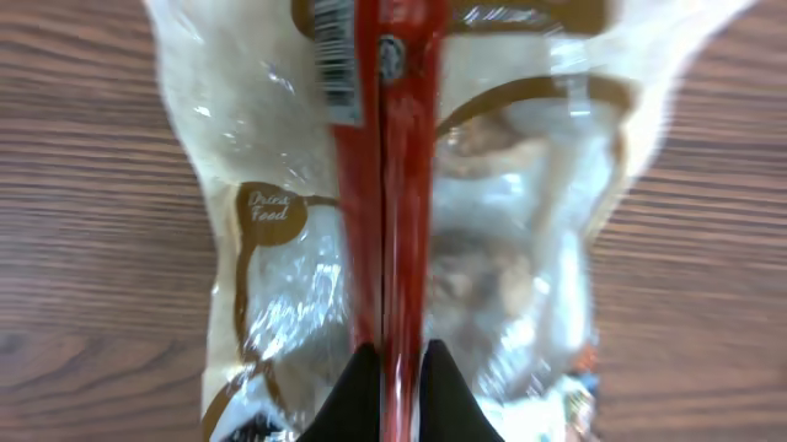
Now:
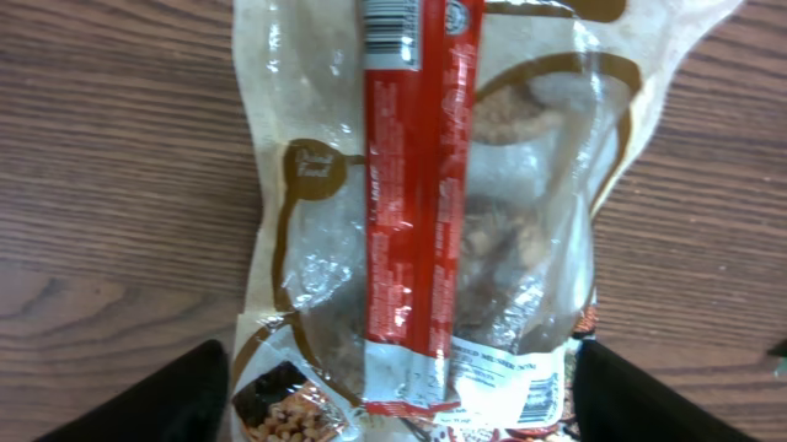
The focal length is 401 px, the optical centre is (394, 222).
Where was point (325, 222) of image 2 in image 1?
[288, 269]
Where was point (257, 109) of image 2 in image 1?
[198, 150]
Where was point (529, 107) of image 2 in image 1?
[505, 136]
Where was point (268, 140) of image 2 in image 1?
[217, 182]
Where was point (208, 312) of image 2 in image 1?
[179, 359]
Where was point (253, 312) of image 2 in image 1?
[218, 369]
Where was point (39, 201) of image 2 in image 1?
out of view
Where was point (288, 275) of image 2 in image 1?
[253, 327]
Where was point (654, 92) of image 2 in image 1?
[651, 107]
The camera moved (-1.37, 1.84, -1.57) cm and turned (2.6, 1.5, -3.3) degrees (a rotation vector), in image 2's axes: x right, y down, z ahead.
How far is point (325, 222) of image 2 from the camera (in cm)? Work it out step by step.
Same point in image 1: (288, 269)
Lens distortion: small
With the camera's turn undone = (288, 269) rotated by (-2.6, -1.5, 3.3) degrees = (273, 281)
Shift in y = 281 - 222 = 59 px
Pixels from centre = 281 - 222 = 59 px
Depth = (focal length * move down - pixels from centre * move ahead) / shift = (401 * 1.84 - 59 * (-1.57)) / 59 = (737.84 - (-92.63)) / 59 = 830.47 / 59 = 14.1 cm
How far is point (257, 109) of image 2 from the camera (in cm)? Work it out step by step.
Same point in image 1: (198, 150)
Lens distortion: small
With the camera's turn undone = (198, 150) rotated by (-2.6, -1.5, 3.3) degrees = (190, 156)
Shift in x = 190 - 257 = -67 px
Pixels from centre = 190 - 394 = -204 px
Depth = (focal length * move right - pixels from centre * move ahead) / shift = (401 * (-1.37) - (-204) * (-1.57)) / (-67) = (-549.37 - 320.28) / (-67) = -869.65 / (-67) = 13.0 cm
